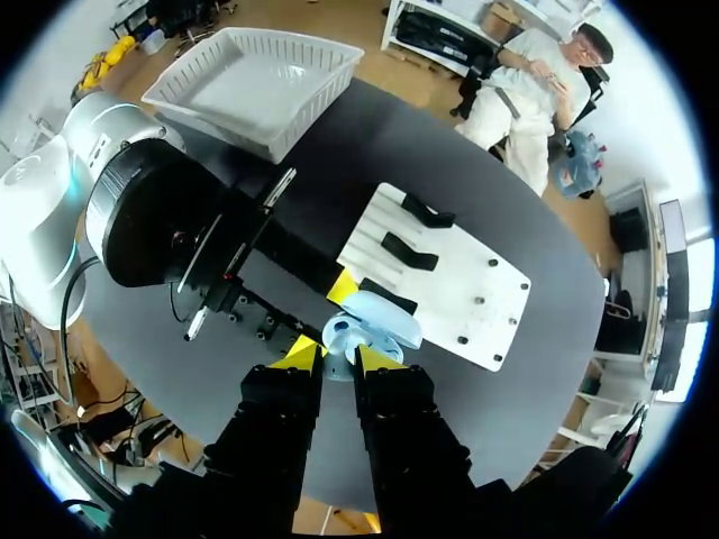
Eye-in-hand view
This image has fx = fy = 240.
[INFO] the point at (527, 368) depth estimate: 29.5cm
[INFO] straight-line distance the point at (280, 118) to the point at (421, 227): 27.4cm
[INFO] viewer distance to the point at (226, 92): 31.8cm
[INFO] the point at (527, 368) distance from the point at (349, 268): 36.1cm
[INFO] distance camera to the point at (421, 227): 30.3cm
